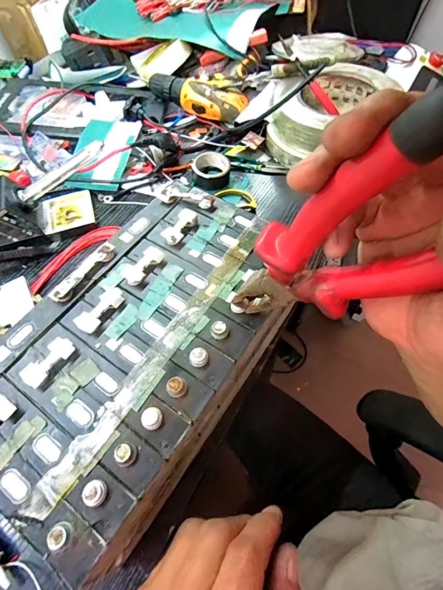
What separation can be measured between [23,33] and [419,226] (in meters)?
0.822

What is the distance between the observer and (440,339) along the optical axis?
0.504ft

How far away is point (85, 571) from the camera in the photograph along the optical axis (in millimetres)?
192

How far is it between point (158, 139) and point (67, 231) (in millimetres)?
185

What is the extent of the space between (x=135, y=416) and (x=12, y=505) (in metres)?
0.090

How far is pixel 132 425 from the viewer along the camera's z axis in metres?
0.234

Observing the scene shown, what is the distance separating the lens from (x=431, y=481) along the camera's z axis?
799 millimetres

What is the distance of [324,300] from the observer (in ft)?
0.658

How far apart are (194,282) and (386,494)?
0.524m

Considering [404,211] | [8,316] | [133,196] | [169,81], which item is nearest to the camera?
[404,211]

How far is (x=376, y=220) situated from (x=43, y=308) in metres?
0.273

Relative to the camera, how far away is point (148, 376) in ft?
0.833

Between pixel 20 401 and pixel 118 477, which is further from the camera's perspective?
pixel 20 401

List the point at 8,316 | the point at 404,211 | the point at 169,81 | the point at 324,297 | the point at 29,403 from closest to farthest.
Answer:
the point at 404,211 < the point at 324,297 < the point at 29,403 < the point at 8,316 < the point at 169,81

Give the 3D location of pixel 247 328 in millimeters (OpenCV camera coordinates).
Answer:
(22, 28, 272)

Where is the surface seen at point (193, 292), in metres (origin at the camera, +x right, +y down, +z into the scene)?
(-0.025, -0.002, 0.292)

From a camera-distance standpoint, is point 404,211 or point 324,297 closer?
point 404,211

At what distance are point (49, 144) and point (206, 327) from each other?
43.5 cm

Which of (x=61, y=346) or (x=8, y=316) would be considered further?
(x=8, y=316)

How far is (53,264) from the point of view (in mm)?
428

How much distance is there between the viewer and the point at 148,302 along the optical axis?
0.288 metres

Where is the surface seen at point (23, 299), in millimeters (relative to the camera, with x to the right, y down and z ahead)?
(-238, 5, 392)

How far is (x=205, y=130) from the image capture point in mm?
575
